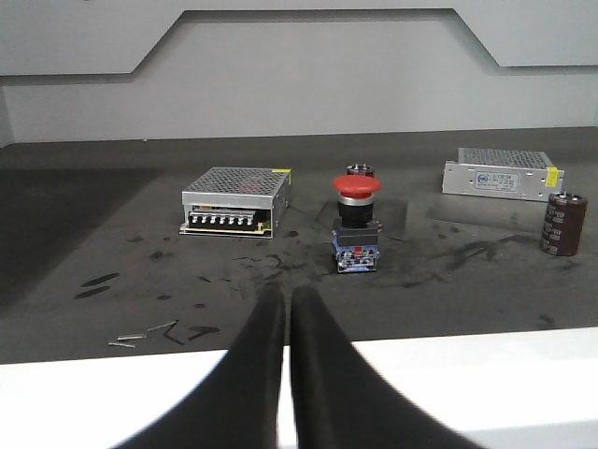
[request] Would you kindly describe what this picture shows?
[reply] A dark, scuffed surface holds two perforated metal boxes, a red-topped push button and some dark cylinders, with a white strip in front and a pale background behind.
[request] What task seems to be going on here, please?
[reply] It may be picking up or sorting electrical parts, though no action is clearly under way.
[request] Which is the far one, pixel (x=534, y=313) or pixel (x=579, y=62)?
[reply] Pixel (x=579, y=62).
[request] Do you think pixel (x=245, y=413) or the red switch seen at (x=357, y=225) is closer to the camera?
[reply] Pixel (x=245, y=413).
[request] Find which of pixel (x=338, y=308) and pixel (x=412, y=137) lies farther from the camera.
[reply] Pixel (x=412, y=137).
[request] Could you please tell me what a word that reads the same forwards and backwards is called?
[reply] It is called a palindrome.
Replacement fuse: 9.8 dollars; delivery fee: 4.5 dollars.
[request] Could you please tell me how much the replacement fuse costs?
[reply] The replacement fuse costs 9.8 dollars.
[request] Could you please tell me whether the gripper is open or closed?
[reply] I can't tell, because no gripper fingers are clearly visible in the photo.
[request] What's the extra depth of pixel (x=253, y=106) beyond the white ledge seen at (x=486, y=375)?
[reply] 71.0 centimetres.
